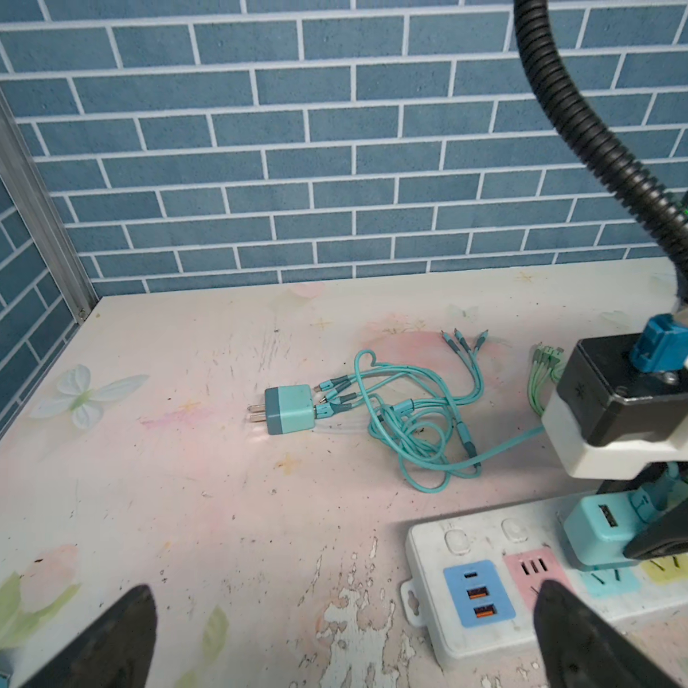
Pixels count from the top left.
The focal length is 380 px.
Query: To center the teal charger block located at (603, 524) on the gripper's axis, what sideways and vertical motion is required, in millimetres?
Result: 137 mm to the right, 65 mm down.
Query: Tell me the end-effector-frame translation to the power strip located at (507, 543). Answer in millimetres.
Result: 112 mm to the right, 119 mm down, 120 mm forward.
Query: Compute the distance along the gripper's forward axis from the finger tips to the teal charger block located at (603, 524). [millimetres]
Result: 83 mm.
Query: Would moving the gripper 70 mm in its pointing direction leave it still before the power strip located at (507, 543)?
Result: Yep.
